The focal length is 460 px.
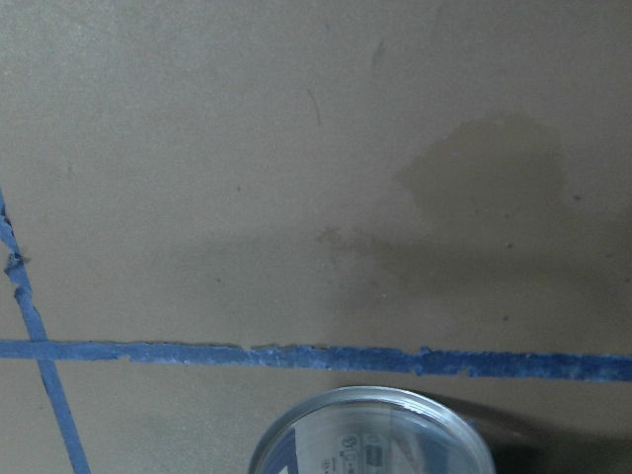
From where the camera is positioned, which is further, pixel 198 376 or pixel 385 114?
pixel 198 376

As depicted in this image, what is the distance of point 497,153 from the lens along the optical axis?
0.141 meters

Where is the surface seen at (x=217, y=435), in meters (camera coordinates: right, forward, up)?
(-0.043, 0.202, -0.086)

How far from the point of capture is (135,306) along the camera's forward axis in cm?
19.1

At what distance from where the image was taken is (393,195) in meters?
0.152

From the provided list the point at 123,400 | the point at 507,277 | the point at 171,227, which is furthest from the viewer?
the point at 123,400

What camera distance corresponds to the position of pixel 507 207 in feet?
0.475

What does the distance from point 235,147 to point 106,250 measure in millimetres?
72

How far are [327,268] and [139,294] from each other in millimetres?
81

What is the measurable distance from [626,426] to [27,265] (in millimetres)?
241

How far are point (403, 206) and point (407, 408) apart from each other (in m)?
0.071

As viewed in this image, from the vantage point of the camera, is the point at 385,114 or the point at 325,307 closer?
the point at 385,114

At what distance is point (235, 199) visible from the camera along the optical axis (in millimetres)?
166

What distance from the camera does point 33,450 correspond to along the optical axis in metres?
0.235

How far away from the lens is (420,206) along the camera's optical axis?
0.496 ft

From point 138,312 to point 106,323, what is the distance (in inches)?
0.72

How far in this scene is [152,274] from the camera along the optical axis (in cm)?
18.4

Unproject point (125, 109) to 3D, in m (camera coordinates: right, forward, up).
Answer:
(-0.068, 0.165, 0.047)

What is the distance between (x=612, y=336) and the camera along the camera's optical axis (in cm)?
14.9

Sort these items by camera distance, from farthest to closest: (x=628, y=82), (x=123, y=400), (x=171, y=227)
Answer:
(x=123, y=400)
(x=171, y=227)
(x=628, y=82)

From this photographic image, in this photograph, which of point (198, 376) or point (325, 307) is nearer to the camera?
point (325, 307)

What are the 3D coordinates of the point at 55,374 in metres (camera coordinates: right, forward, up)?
(-0.122, 0.214, -0.063)
